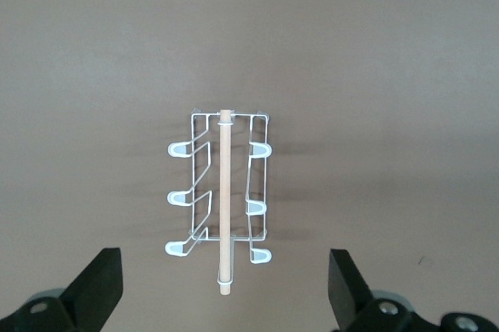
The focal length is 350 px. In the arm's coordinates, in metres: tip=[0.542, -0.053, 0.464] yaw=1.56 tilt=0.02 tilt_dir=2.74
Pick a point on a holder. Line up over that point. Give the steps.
Holder: pixel (223, 198)
Where the gripper would land: (240, 154)
Offset right in the image: about -0.021 m
Offset up in the image: about -0.036 m
Image right, in the arm's axes = (cos(yaw), sin(yaw)) = (cos(1.56), sin(1.56)) = (0.011, 1.000)
Image up, in the arm's axes = (-sin(yaw), cos(yaw)) = (-1.000, 0.011)
Move = offset right * image right + offset up * image up = -0.021 * (0.011, 1.000) + (-0.036) * (-1.000, 0.011) = (0.036, -0.021) m
New position = tip + move = (0.542, -0.053) + (0.036, -0.021) = (0.578, -0.074) m
Distance to move = sqrt(0.036^2 + (-0.021)^2) = 0.042 m
Lined up already (within 0.02 m)? 0.042 >= 0.02, so no
